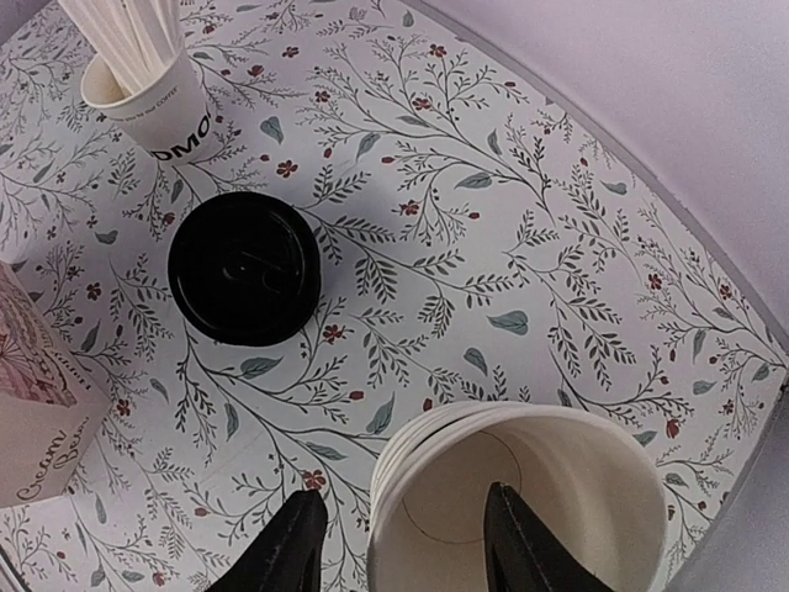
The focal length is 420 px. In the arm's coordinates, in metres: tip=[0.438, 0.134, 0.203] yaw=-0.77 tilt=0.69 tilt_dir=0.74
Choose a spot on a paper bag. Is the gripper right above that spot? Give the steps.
Paper bag: pixel (53, 407)
Spot straight below the gripper: (387, 438)
Error right in the picture ~ -0.221 m
Error up in the picture ~ 0.011 m
Picture right, in the arm's axes = (cos(yaw), sin(yaw)) = (cos(-0.77), sin(-0.77)) = (0.718, -0.696)
Picture up, in the arm's axes = (-sin(yaw), cos(yaw)) = (0.696, 0.718)
Move = error right * picture right + error up * picture up = -0.221 * (0.718, -0.696) + 0.011 * (0.696, 0.718) = (-0.151, 0.162) m
Target = tip + move = (0.438, 0.134) + (-0.151, 0.162) = (0.287, 0.296) m
Distance to move = sqrt((-0.151)**2 + 0.162**2) = 0.221 m
Lined up (within 0.02 m)? 0.221 >= 0.02, so no
